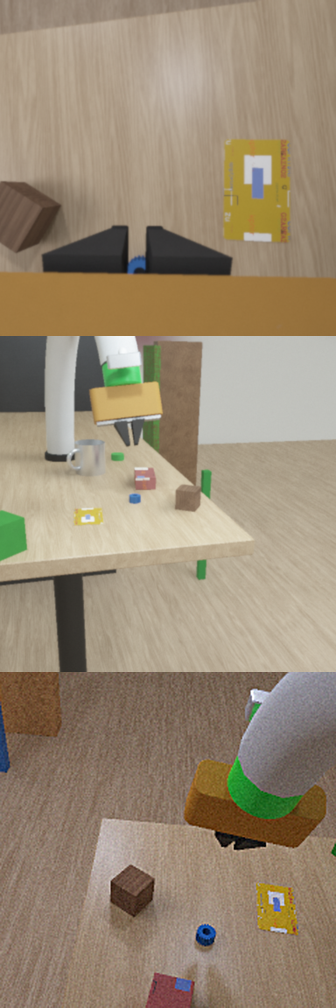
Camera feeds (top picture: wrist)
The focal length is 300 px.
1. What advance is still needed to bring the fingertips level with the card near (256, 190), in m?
around 0.120 meters
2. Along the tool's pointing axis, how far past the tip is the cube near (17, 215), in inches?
around 3.7 inches
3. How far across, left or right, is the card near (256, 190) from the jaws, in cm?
10.1 centimeters right
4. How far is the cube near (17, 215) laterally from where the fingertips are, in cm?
9.4 centimeters left
